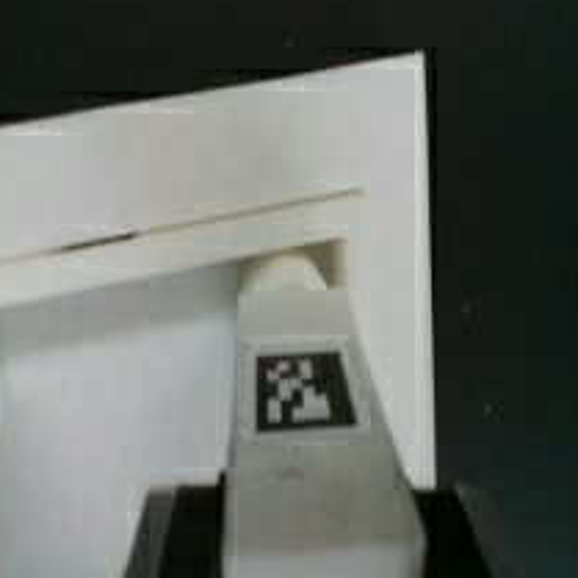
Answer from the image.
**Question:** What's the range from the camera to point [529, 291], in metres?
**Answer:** 0.175m

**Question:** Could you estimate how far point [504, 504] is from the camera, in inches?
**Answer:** 7.3in

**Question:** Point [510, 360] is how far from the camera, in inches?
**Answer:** 7.0in

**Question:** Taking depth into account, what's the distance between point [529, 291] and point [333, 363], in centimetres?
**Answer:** 12.0cm

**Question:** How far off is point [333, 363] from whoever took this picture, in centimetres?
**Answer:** 9.2cm

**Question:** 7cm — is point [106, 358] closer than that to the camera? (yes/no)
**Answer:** no

